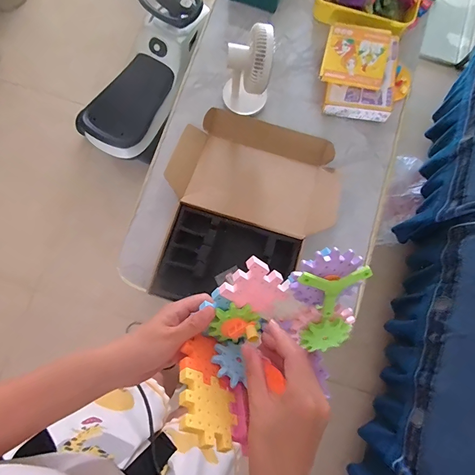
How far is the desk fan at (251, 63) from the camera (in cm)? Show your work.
Edges: (256, 23), (246, 116)
Real size ≈ 25.8 cm
Size in the image = √((256 − 246)² + (116 − 23)²) = 94 px
Focal length ≈ 320 px
Depth = focal length × real size / size in the image = 320 × 25.8 / 94 = 87.8 cm
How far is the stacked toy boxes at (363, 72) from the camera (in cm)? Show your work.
Edges: (359, 26), (359, 120)
Real size ≈ 29.0 cm
Size in the image = 120 − 26 = 94 px
Depth = focal length × real size / size in the image = 320 × 29.0 / 94 = 98.7 cm
